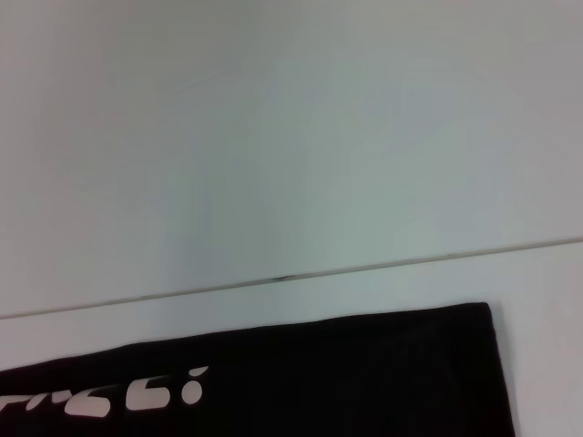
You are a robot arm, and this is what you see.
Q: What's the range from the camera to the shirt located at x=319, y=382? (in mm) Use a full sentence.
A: The shirt located at x=319, y=382 sits 331 mm from the camera.
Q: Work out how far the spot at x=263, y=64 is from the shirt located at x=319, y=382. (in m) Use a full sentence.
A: Taking depth into account, the spot at x=263, y=64 and the shirt located at x=319, y=382 are 0.328 m apart.
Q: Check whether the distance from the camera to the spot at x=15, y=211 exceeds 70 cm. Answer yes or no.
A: no
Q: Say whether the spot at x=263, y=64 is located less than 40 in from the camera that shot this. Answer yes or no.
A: yes
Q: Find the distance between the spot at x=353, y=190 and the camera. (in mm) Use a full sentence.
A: The spot at x=353, y=190 appears at a camera distance of 409 mm.
